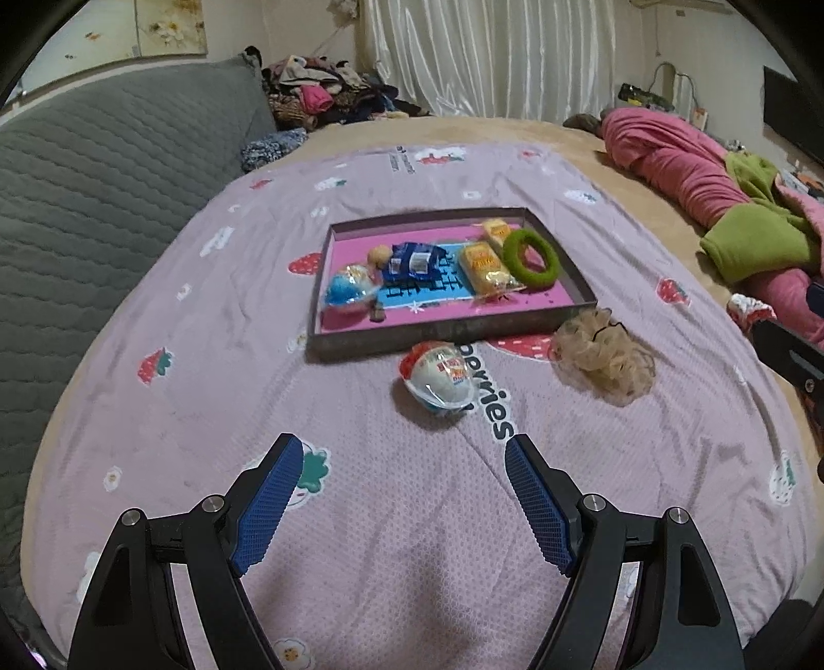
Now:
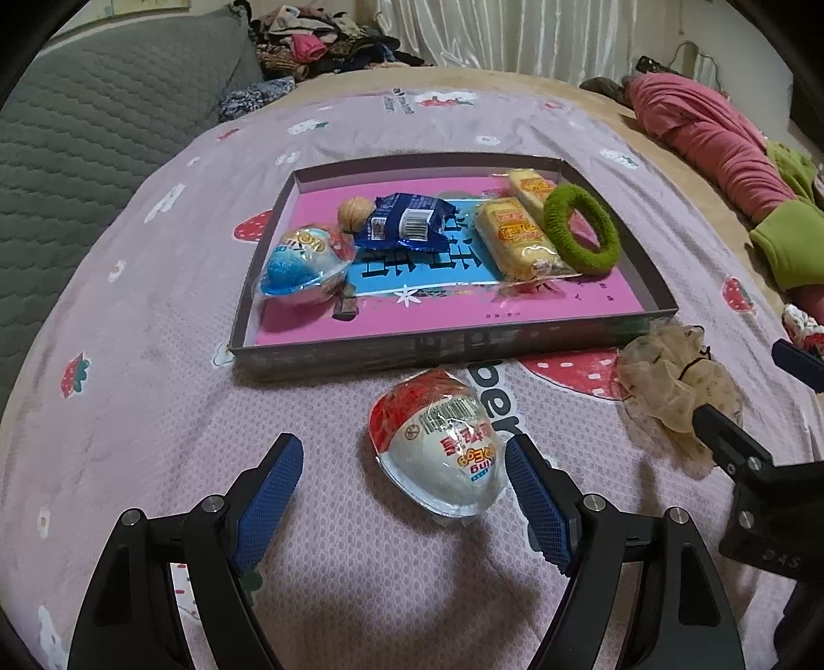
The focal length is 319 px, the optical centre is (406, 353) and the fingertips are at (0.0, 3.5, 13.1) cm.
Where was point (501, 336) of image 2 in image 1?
[474, 325]
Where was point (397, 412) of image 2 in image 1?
[414, 356]
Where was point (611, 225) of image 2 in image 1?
[553, 253]
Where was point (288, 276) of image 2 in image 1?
[345, 292]
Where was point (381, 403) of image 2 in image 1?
[404, 359]
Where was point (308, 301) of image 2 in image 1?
[355, 310]
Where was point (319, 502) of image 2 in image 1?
[367, 418]
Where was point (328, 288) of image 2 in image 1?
[367, 302]
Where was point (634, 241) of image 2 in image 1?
[570, 262]
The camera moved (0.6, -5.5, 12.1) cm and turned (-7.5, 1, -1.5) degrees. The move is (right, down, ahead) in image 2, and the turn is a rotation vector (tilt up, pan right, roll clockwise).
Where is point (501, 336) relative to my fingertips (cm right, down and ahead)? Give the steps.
Same point in image 1: (474, 325)
Lens distortion: small
With the camera's turn undone = (474, 325) rotated by (7.5, -1, 1.5) degrees = (471, 284)
Shift in y = 284 - 336 = -52 px
Pixels from centre = 284 - 353 = -69 px
Depth = (focal length · move down - pixels from centre · move ahead) / shift = (319 · (-5.5) - (-69) · 12.1) / (-52) = (-1754.5 - (-834.9)) / (-52) = -919.6 / (-52) = 17.7 cm
Right of the camera ≈ 5.4 cm
Down from the camera ≈ -1.0 cm
Offset = (right, down, depth) - fingertips = (5.4, -1.0, 17.7) - (0.0, 3.5, 13.1) = (5.4, -4.5, 4.6) cm
Between the fingers? no
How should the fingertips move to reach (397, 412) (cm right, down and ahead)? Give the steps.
Same point in image 1: (414, 356)
Lens distortion: small
With the camera's turn undone = (414, 356) rotated by (7.5, -1, 1.5) degrees = (409, 314)
Shift in y = 314 - 412 = -98 px
Pixels from centre = 314 - 353 = -39 px
Depth = (focal length · move down - pixels from centre · move ahead) / shift = (319 · (-5.5) - (-39) · 12.1) / (-98) = (-1754.5 - (-471.9)) / (-98) = -1282.6 / (-98) = 13.1 cm
Right of the camera = (x - centre x) · depth / focal length = (397 - 406) · 13.1 / 319 = -0.4 cm
Down from the camera = (y - centre y) · depth / focal length = (412 - 353) · 13.1 / 319 = 2.4 cm
Offset = (right, down, depth) - fingertips = (-0.4, 2.4, 13.1) - (0.0, 3.5, 13.1) = (-0.4, -1.1, 0.0) cm
Between the fingers? yes
